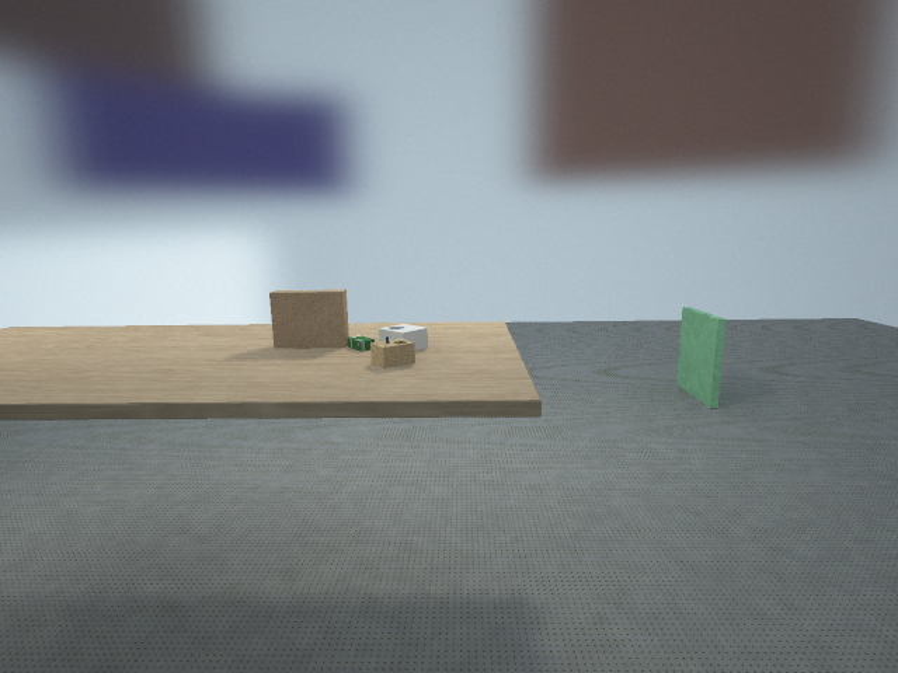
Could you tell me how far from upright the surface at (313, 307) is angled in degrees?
0 deg
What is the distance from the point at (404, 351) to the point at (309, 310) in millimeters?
309 millimeters
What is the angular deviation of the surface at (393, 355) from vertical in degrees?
0 deg
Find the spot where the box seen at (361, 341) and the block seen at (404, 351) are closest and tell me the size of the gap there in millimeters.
115 millimeters
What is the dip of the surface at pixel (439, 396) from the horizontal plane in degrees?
2 deg
